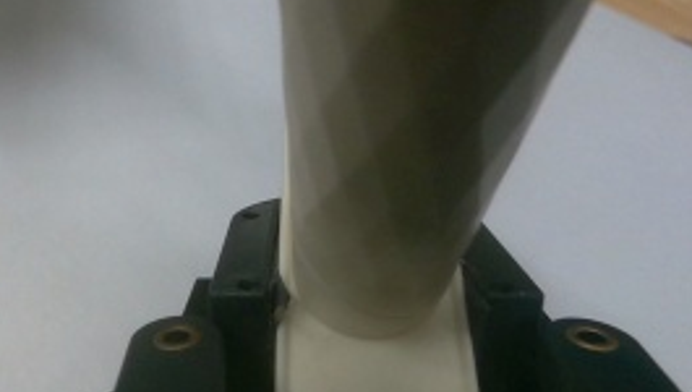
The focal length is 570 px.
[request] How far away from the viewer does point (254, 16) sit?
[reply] 308 millimetres.
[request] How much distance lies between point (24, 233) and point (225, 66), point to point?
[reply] 124 millimetres.
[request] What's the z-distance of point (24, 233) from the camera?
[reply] 215 millimetres.
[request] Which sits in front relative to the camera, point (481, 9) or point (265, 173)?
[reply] Point (481, 9).
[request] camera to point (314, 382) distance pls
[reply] 76 millimetres.
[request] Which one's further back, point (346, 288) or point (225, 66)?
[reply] Point (225, 66).
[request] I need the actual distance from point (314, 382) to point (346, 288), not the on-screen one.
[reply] 14 millimetres.
